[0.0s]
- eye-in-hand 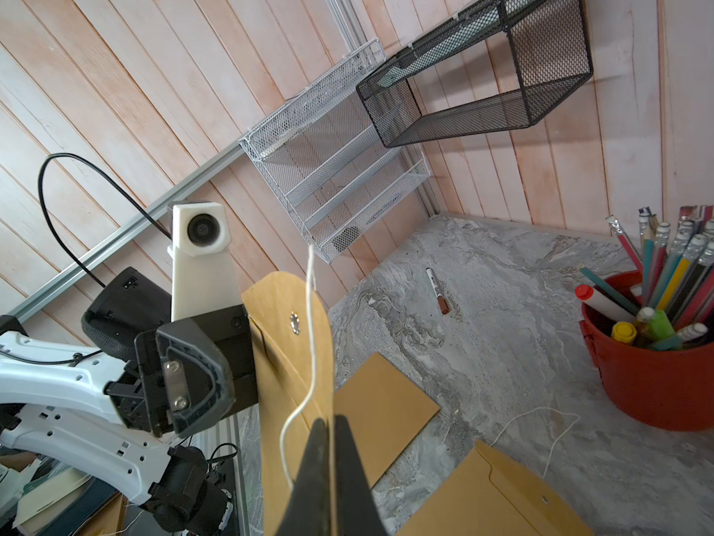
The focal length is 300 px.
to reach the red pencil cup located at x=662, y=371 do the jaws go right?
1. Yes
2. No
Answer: 1. Yes
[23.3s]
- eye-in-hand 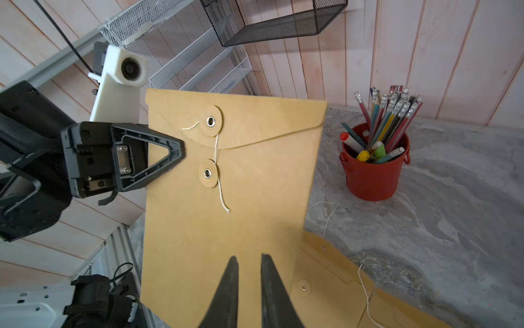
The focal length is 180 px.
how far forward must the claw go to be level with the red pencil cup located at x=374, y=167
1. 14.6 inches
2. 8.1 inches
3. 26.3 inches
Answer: 2. 8.1 inches
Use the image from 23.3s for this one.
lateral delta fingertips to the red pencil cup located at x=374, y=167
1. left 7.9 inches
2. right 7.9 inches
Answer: 2. right 7.9 inches
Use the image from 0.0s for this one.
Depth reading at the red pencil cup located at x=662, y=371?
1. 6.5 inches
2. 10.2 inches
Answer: 2. 10.2 inches
